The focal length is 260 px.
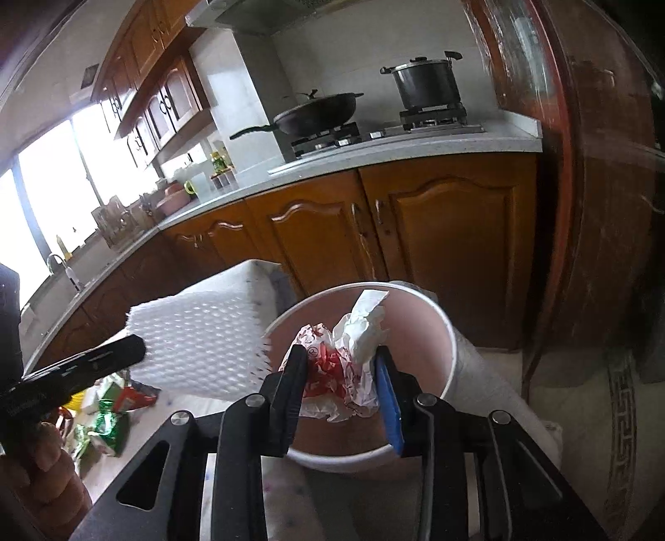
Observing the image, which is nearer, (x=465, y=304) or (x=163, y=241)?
(x=465, y=304)

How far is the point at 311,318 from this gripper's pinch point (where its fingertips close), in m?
0.176

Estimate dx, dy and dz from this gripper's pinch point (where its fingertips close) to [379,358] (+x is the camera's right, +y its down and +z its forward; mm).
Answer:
(17, -4, -20)

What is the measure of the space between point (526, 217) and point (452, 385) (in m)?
0.547

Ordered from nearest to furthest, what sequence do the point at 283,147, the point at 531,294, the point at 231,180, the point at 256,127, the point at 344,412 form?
the point at 344,412, the point at 531,294, the point at 256,127, the point at 283,147, the point at 231,180

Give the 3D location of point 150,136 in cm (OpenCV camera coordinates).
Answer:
(-128.3, -101.7, 117.2)

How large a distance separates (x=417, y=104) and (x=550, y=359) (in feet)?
2.953

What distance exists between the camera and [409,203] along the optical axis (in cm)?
61.6

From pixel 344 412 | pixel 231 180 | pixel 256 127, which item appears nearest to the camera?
pixel 344 412

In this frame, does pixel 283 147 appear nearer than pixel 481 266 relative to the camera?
No

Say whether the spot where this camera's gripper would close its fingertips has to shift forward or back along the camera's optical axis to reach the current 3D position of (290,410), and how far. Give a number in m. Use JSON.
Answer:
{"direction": "back", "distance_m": 0.050}

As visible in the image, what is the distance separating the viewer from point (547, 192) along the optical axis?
0.438 meters

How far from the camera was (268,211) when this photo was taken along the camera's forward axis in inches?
32.82

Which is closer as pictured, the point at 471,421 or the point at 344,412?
the point at 471,421

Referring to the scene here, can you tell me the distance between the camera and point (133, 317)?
13.4 cm

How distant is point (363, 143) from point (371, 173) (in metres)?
0.125

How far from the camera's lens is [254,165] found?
109.4 cm

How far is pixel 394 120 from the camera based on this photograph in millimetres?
917

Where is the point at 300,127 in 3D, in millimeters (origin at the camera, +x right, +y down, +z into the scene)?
(-137, -574, 802)

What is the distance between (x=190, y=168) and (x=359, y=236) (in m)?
1.679

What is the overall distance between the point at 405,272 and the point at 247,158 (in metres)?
0.916

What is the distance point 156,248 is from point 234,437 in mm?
1672

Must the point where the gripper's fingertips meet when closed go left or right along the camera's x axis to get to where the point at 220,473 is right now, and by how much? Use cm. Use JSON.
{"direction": "left", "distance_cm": 3.0}

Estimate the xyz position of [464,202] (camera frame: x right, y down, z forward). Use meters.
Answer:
(0.308, -0.202, 0.543)

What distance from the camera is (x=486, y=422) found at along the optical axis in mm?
67

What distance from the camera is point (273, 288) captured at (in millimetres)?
462

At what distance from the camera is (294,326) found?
29.3 cm
